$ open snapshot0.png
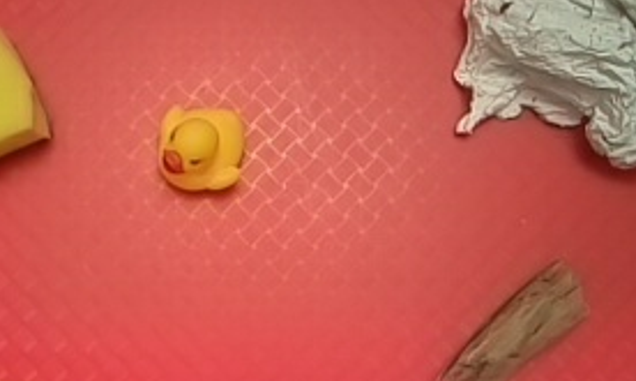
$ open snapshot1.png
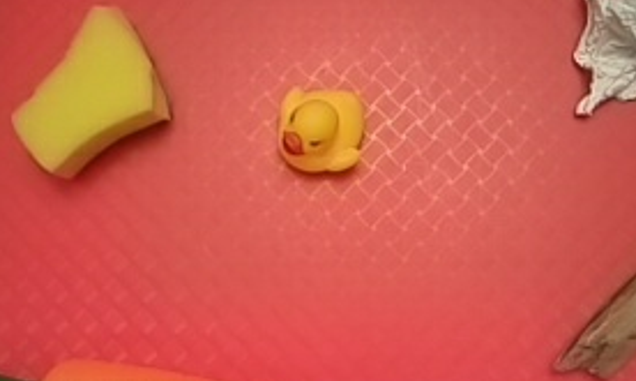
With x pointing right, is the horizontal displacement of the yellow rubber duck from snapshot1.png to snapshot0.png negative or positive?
negative
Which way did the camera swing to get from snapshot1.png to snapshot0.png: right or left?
right
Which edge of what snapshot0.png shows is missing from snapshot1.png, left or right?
right
